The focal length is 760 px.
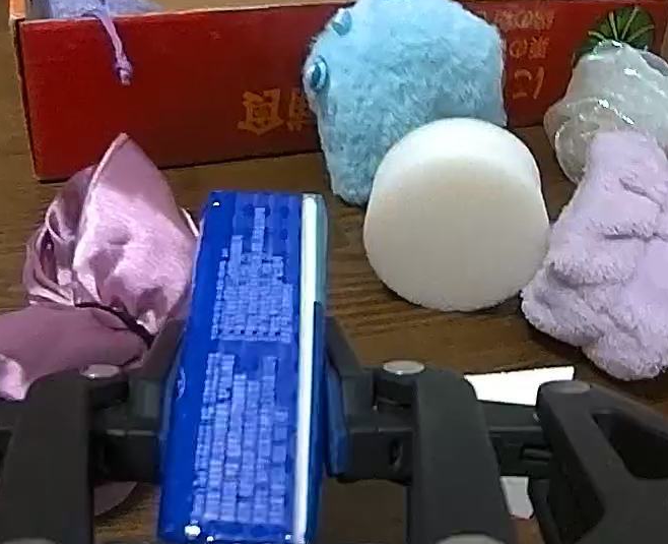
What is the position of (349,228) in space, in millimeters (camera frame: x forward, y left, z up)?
(294, -6, 17)

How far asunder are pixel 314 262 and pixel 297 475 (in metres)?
0.042

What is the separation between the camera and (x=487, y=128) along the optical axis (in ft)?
0.798

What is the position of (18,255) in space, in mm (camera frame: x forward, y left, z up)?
(259, 113, 4)

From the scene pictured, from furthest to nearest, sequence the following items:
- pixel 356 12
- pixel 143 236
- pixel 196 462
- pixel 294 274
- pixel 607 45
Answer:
pixel 607 45 → pixel 356 12 → pixel 143 236 → pixel 294 274 → pixel 196 462

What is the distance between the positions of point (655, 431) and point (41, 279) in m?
0.183

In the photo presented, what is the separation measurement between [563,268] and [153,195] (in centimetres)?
12.2

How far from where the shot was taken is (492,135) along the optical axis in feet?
0.790

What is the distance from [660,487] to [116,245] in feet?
0.510

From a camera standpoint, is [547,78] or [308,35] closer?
[308,35]

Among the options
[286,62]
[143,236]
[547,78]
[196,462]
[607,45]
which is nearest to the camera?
[196,462]

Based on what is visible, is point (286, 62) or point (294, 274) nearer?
point (294, 274)

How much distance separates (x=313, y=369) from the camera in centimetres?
12.0

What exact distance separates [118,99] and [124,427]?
204 mm

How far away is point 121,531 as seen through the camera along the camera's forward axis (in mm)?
181

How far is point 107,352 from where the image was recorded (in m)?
0.177

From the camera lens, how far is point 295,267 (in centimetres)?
13.3

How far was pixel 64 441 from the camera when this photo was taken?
3.30 inches

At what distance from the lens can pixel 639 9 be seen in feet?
1.151

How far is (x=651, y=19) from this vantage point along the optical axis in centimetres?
35.9

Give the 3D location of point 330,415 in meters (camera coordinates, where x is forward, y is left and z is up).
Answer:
(0.115, 0.000, -0.022)

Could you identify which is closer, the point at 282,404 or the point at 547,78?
the point at 282,404

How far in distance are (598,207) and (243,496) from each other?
168 millimetres
